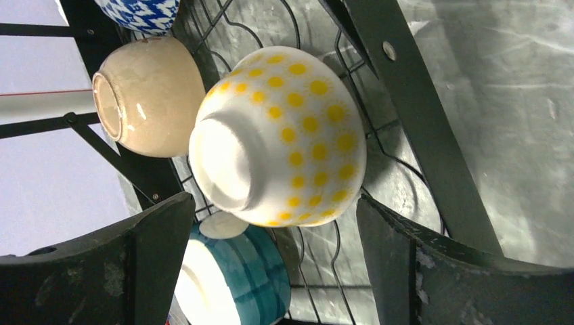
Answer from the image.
Operator: if the hand moves 4 in straight ahead, does it still fall short of the blue-and-white bowl at (146, 16)
Yes or no?
Robot: Yes.
Operator: How far should the hand move laterally to line up with the blue-and-white bowl at (146, 16)? Use a full sentence.
Robot: Measured left/right from the fingertips, the blue-and-white bowl at (146, 16) sits 5 in to the left.
Operator: Compute the distance between the fingertips and the yellow dotted bowl at (277, 148). Use a full sentence.
Robot: The distance from the fingertips to the yellow dotted bowl at (277, 148) is 1 in.
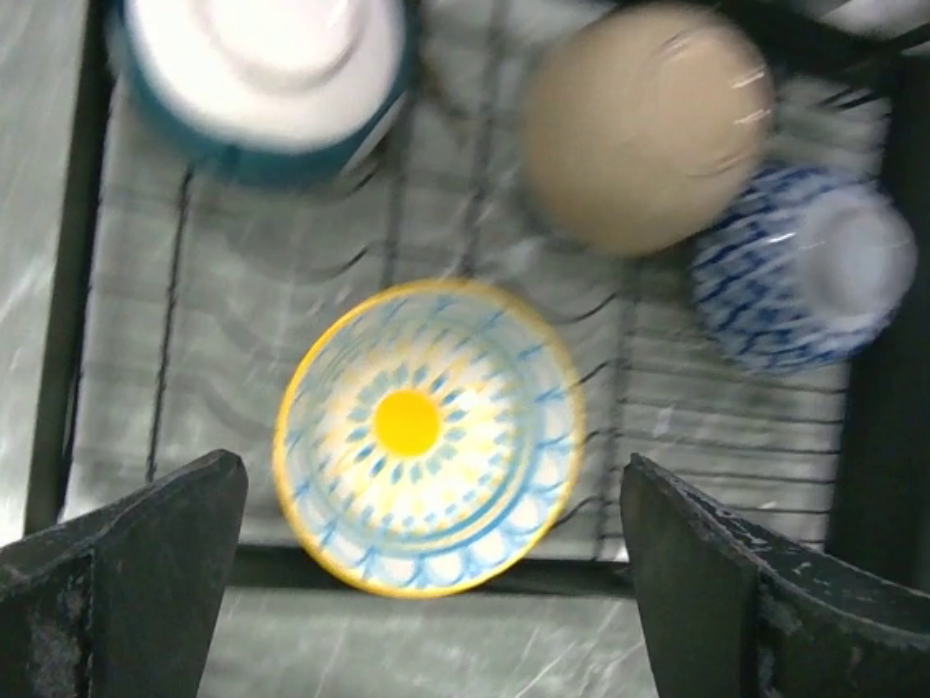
Operator: if the hand moves 3.2 in straight ahead, does it still fall short of the beige bowl at (647, 112)
Yes or no?
Robot: Yes.
Operator: How far should the hand move laterally to line up with the blue-and-white bowl at (802, 270)? Use a full sentence.
Robot: Measured left/right from the fingertips, the blue-and-white bowl at (802, 270) sits 7 in to the right.
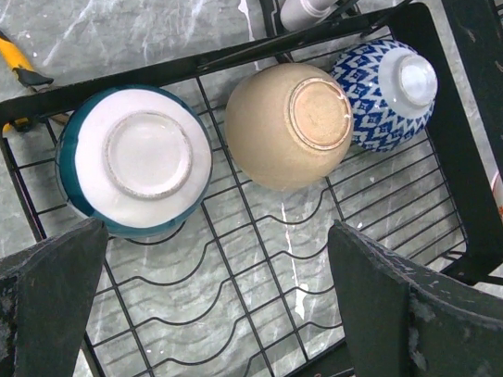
Operator: if the hand moves 3.6 in straight ahead, does it still fall short of the blue-white bowl at (386, 77)
Yes or no?
Robot: Yes.
Operator: How far should the hand move laterally to line up with the blue-white bowl at (386, 77)? Use a full sentence.
Robot: Measured left/right from the fingertips, the blue-white bowl at (386, 77) sits 6 in to the right.
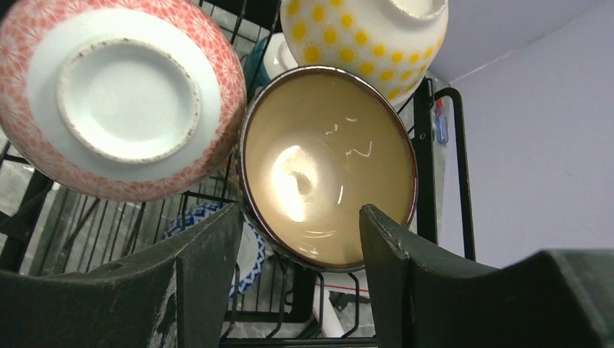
Operator: if the hand moves 1 in straight ahead, does it still fall short of the beige bowl at (326, 161)
Yes or no?
Robot: Yes.
Operator: How far should the hand move laterally to line up with the pink flower-patterned bowl at (122, 80)? Use a full sentence.
Robot: Measured left/right from the fingertips, the pink flower-patterned bowl at (122, 80) sits 3 in to the left.
